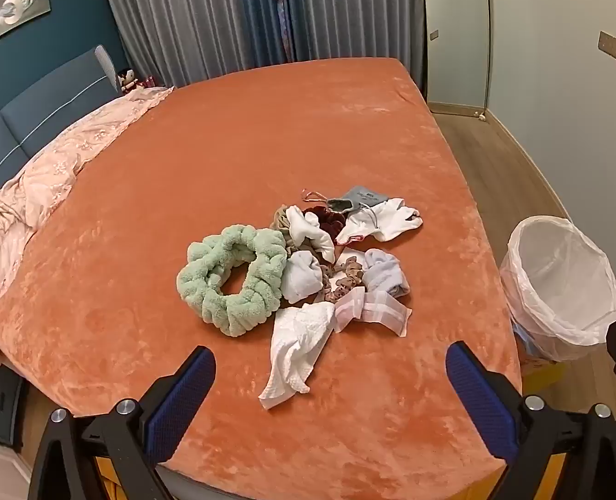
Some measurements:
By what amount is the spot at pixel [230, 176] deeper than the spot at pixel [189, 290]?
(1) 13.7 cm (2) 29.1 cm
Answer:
(2)
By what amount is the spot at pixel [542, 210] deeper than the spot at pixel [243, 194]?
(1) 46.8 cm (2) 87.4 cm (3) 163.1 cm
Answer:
(1)
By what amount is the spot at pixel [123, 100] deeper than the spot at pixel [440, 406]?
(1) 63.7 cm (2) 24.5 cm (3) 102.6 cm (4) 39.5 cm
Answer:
(3)
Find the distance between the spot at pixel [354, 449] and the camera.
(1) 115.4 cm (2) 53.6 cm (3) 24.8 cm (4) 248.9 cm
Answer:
(3)
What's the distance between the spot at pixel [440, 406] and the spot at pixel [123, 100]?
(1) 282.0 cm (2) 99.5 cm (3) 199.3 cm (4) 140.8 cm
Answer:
(3)
